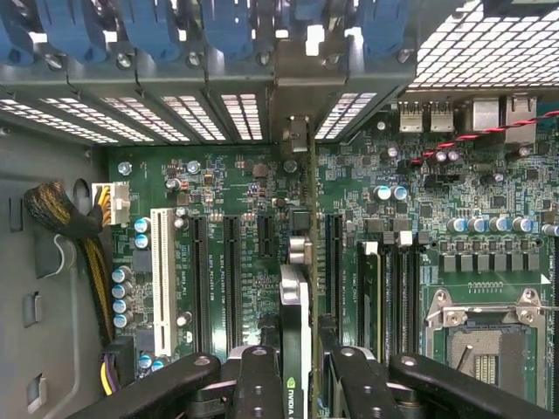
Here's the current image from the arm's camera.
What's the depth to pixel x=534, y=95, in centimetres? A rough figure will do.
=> 18 centimetres
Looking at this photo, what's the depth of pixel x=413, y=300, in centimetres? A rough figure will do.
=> 21 centimetres
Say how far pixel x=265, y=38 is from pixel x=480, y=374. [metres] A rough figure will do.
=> 0.23 metres
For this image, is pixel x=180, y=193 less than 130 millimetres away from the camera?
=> Nope
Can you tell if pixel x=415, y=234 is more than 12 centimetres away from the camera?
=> Yep
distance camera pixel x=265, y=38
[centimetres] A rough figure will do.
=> 10 centimetres
